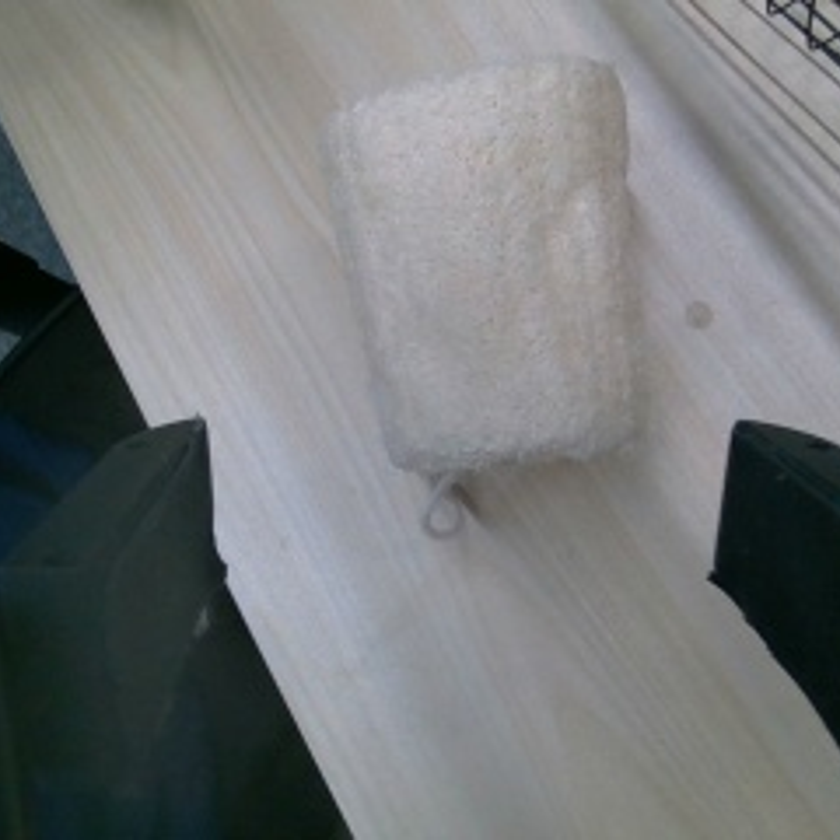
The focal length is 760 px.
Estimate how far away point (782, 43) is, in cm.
17.6
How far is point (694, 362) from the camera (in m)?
0.180
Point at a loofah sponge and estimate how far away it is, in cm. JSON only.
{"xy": [477, 155], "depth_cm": 14.0}
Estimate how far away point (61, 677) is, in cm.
6.5
